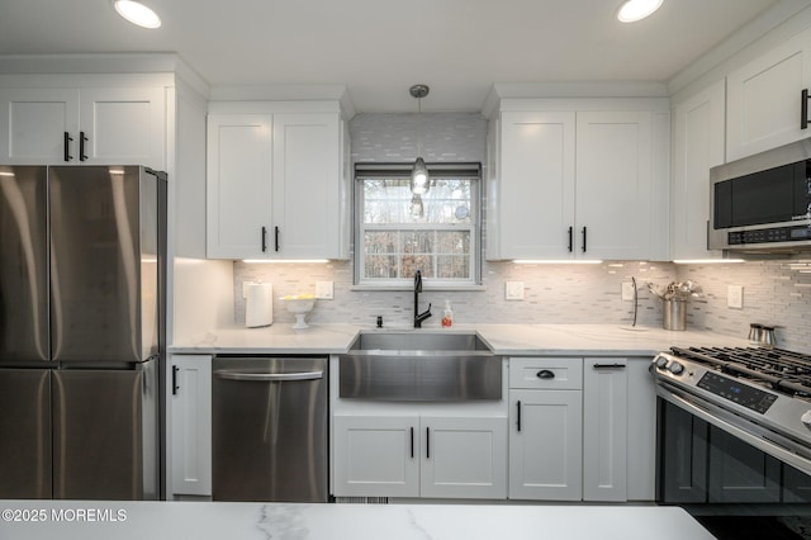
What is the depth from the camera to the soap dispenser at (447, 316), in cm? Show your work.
Edges: (447, 300), (447, 328)
True size across the line of sight ≈ 19.1 cm
Size in the image = 328 − 300 = 28 px
Focal length ≈ 360 px
Depth = focal length × true size ÷ size in the image = 360 × 19.1 ÷ 28 = 245.6 cm
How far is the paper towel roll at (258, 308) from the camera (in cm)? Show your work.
Edges: (258, 282), (259, 327)
True size across the line of sight ≈ 29.7 cm
Size in the image = √((259 − 258)² + (327 − 282)²) = 45 px
Depth = focal length × true size ÷ size in the image = 360 × 29.7 ÷ 45 = 237.6 cm
